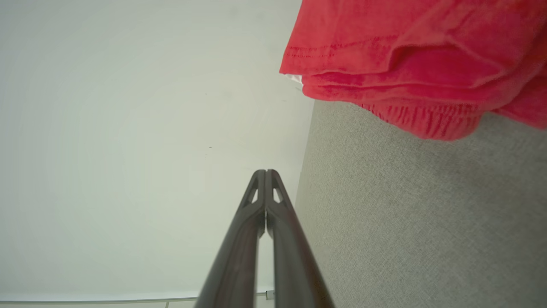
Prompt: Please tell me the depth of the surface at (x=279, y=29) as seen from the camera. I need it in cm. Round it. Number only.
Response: 46

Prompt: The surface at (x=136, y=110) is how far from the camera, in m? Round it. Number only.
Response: 0.51

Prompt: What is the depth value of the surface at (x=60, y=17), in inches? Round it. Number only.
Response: 16

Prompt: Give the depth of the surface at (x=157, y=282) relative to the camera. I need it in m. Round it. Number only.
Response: 0.87

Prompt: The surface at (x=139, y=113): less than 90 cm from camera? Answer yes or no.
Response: yes

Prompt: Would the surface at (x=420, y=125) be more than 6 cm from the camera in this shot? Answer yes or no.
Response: yes

